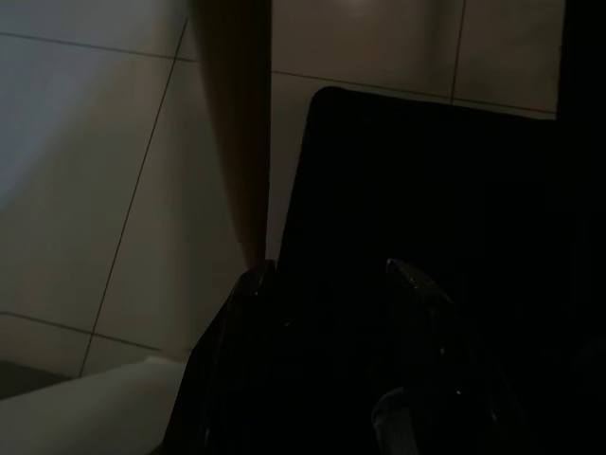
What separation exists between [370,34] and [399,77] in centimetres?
12.0

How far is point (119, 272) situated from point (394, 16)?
0.80 metres

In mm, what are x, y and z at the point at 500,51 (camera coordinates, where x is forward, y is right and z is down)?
(811, 428, -374)

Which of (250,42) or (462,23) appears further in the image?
(462,23)

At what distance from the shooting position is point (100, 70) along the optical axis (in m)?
0.85

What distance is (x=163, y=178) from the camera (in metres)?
0.79

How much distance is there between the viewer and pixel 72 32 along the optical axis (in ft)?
2.90

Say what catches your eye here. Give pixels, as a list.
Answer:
- wooden table leg (238, 142)

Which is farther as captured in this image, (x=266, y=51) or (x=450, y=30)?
(x=450, y=30)

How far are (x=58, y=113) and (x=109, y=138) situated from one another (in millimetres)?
141

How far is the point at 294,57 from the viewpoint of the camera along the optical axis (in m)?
0.83

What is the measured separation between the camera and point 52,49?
0.88 metres

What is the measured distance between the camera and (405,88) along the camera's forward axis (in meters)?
0.80

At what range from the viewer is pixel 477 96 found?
2.594ft

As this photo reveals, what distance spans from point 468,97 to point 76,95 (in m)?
0.85

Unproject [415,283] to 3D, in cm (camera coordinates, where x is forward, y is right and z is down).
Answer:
(9.2, 2.8, 1.4)

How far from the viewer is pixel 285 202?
74.6 centimetres
